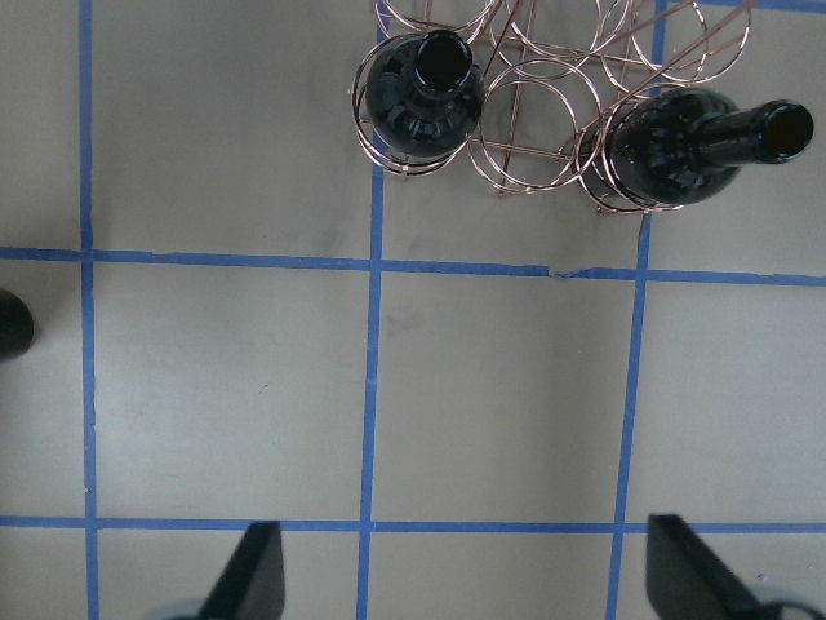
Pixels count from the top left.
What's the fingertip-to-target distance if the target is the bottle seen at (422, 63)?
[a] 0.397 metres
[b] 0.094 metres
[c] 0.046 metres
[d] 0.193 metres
d

